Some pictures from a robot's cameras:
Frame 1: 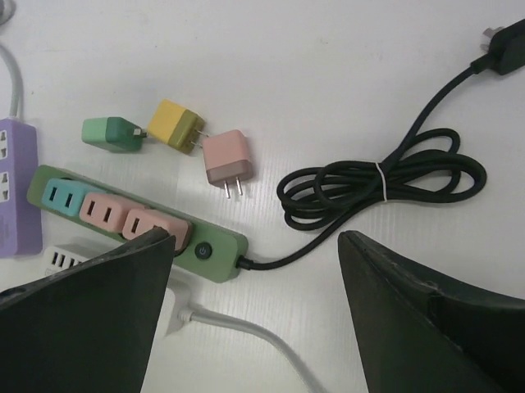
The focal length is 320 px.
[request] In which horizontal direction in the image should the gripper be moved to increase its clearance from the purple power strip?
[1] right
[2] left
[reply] 1
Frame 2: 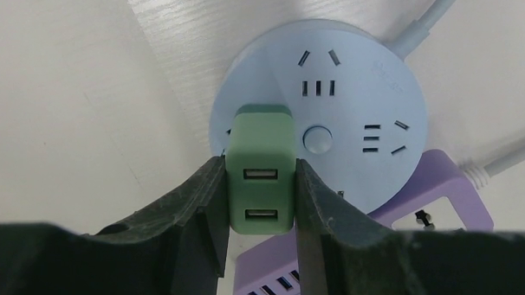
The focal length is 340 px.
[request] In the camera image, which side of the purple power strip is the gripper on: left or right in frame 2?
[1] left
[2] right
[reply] 1
